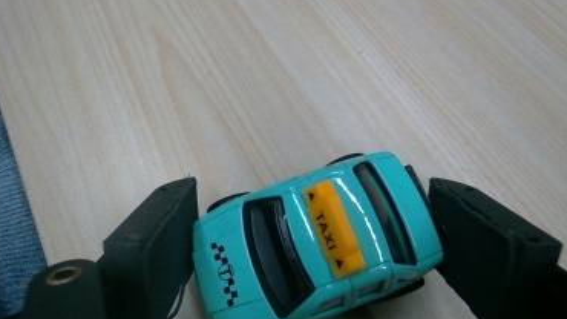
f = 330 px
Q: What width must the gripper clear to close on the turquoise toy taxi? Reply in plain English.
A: The real width of the turquoise toy taxi is roughly 3.0 centimeters.
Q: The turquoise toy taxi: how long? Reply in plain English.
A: In real life, the turquoise toy taxi is about 5.2 centimeters long.
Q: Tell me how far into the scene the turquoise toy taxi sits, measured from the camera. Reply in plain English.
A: Seen from the camera, the turquoise toy taxi lies at a depth of 6.7 centimeters.
